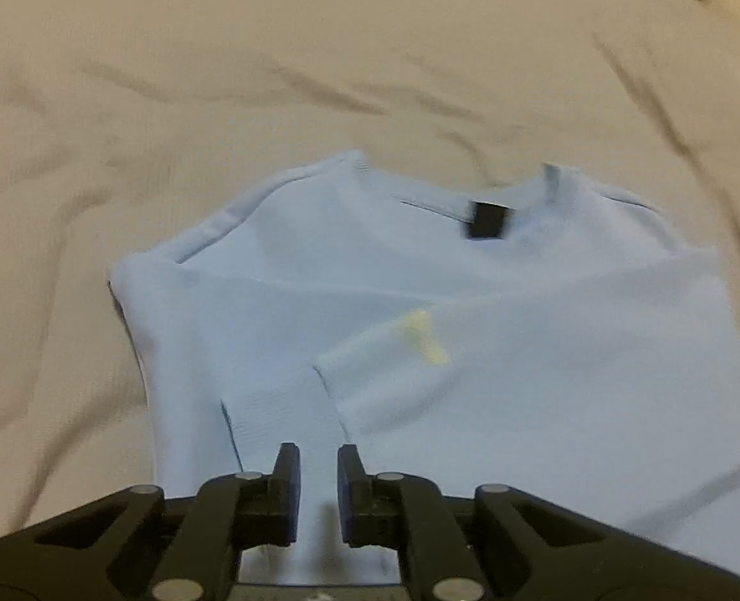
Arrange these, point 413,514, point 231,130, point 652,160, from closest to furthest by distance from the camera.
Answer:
point 413,514, point 231,130, point 652,160

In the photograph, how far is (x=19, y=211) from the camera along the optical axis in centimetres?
22.5

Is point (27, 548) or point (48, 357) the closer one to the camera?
point (27, 548)

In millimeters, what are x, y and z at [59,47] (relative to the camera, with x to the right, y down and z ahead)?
(-253, -227, 311)

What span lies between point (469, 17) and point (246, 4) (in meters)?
0.248

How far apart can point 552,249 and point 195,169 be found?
22.2 centimetres

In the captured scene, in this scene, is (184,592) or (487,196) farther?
(487,196)

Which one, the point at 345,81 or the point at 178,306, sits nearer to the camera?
the point at 178,306

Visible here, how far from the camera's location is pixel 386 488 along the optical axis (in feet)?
0.337

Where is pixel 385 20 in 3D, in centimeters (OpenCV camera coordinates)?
(2.2, -28.3, 43.1)

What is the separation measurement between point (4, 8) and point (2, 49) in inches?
5.27

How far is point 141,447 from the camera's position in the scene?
0.567 feet

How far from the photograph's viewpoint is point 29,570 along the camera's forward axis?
0.051m

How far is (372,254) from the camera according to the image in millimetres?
255

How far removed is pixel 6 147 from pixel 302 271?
228 mm

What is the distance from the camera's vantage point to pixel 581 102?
429 mm

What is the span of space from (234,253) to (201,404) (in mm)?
87

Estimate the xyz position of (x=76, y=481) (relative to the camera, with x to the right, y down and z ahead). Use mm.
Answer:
(-116, 70, 157)

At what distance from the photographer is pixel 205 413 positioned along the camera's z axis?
0.600 feet

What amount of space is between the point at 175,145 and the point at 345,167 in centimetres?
10.7

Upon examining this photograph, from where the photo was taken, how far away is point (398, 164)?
12.24 inches

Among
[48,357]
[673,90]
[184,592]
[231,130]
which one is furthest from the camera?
[673,90]

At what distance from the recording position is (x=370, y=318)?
0.725 feet
